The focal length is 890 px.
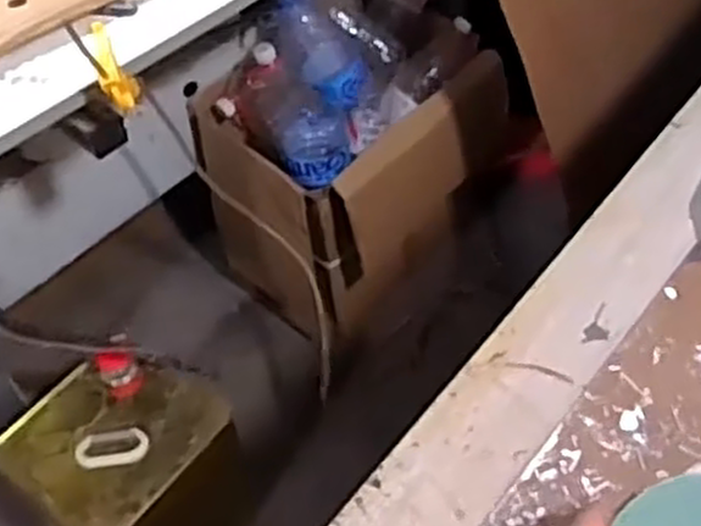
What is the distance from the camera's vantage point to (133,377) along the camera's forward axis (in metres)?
1.391

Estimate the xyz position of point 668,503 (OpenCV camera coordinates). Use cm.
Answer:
(16.7, 12.4, 46.7)

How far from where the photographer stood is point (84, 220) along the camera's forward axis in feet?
4.948

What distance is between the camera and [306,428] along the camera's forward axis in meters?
1.616

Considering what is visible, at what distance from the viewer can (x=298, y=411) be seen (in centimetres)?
164.7

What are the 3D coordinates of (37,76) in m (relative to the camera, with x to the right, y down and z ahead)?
(-0.312, -0.192, 0.935)

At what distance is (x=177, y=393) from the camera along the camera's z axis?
1.391 metres

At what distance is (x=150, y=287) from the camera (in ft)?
5.956

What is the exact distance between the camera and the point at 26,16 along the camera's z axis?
980 millimetres

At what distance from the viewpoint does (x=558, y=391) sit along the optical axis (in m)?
0.633

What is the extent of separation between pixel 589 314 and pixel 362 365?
3.211 feet

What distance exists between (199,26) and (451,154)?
64.0 cm

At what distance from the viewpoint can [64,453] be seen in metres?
1.319

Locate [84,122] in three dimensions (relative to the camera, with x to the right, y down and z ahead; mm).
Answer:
(-279, -154, 991)
